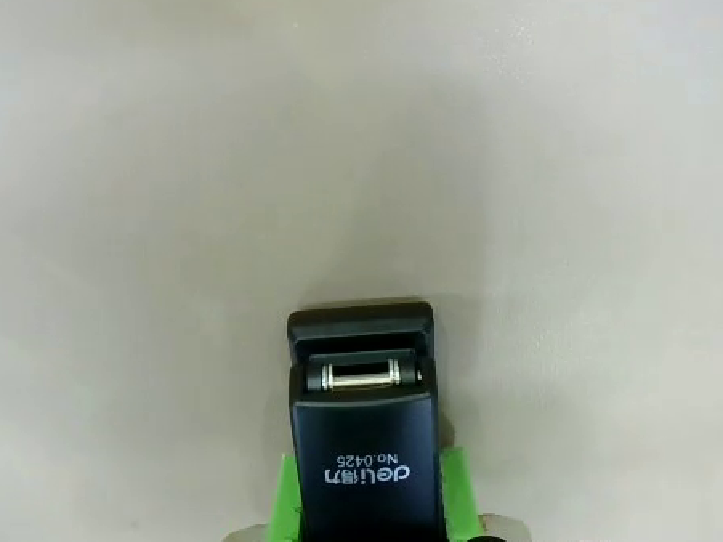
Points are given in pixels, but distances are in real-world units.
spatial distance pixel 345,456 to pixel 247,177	6.0 centimetres
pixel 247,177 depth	12.0 centimetres
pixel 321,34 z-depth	10.7 centimetres
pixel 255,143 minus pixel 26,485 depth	-4.6 centimetres
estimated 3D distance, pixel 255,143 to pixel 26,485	14.0 centimetres
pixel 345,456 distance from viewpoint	10.3 centimetres
